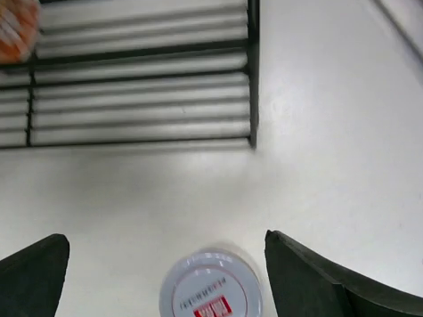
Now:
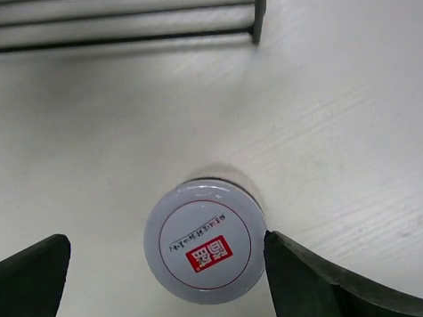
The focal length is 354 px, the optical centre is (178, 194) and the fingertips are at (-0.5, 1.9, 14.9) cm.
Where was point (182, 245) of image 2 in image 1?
[190, 304]
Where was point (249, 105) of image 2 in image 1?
[248, 195]
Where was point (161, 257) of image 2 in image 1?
[173, 314]
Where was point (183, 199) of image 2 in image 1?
[192, 265]
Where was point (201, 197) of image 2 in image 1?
[207, 263]
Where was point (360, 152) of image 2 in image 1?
[343, 236]
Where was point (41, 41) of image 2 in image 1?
[83, 139]
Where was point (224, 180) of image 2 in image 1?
[227, 252]
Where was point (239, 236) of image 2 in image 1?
[238, 298]
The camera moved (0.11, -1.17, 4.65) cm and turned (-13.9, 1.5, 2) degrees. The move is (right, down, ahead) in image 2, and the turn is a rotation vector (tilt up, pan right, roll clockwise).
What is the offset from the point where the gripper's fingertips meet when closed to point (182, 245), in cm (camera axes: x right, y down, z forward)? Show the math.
In image 1: (190, 304)
Lens distortion: small
Corrected for the turn = (190, 304) rotated by (13.9, -1.5, -2) degrees = (183, 214)
Parallax in y = 214 - 245 = -31 px
Pixels from centre = 214 - 194 = 20 px
Depth = (focal length * move down - pixels from centre * move ahead) / parallax = (354 * (-1.17) - 20 * 4.65) / (-31) = (-414.18 - 93) / (-31) = -507.18 / (-31) = 16.4 cm
Right of the camera = (x - centre x) * depth / focal length = (182 - 178) * 16.4 / 354 = 0.2 cm
Down from the camera = (y - centre y) * depth / focal length = (245 - 194) * 16.4 / 354 = 2.4 cm
Offset = (right, down, depth) - fingertips = (0.2, 2.4, 16.4) - (-0.5, 1.9, 14.9) = (0.7, 0.5, 1.5) cm
Would the fingertips close on that exact spot? maybe
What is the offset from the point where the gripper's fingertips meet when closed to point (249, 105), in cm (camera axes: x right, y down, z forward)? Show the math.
In image 1: (248, 195)
Lens distortion: small
Corrected for the turn = (248, 195) rotated by (13.9, -1.5, -2) degrees = (239, 105)
Parallax in x = 239 - 249 = -10 px
Pixels from centre = 239 - 178 = 61 px
Depth = (focal length * move right - pixels from centre * move ahead) / parallax = (354 * 0.11 - 61 * 4.65) / (-10) = (38.94 - 283.65) / (-10) = -244.71 / (-10) = 24.5 cm
Right of the camera = (x - centre x) * depth / focal length = (249 - 178) * 24.5 / 354 = 4.9 cm
Down from the camera = (y - centre y) * depth / focal length = (105 - 194) * 24.5 / 354 = -6.2 cm
Offset = (right, down, depth) - fingertips = (4.9, -6.2, 24.5) - (-0.5, 1.9, 14.9) = (5.4, -8.1, 9.6) cm
Would the fingertips close on that exact spot? no
